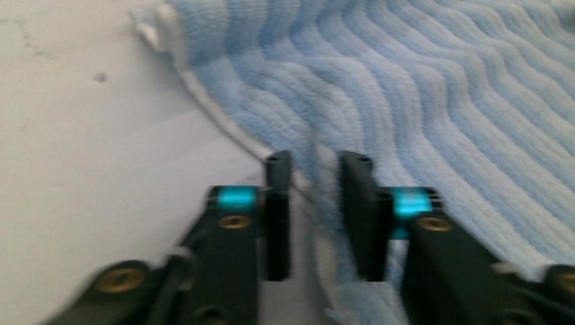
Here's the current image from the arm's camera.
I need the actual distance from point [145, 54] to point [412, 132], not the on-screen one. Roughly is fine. Approx. 13 centimeters
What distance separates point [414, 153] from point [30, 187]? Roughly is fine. Approx. 14 centimeters
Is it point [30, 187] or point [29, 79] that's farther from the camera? Point [29, 79]
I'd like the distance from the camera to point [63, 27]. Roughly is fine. Approx. 15 centimeters
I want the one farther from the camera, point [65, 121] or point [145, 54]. Point [145, 54]
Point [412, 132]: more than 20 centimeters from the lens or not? Nope
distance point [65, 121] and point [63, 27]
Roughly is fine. Approx. 7 centimeters
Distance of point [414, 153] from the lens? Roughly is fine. Approx. 11 centimeters
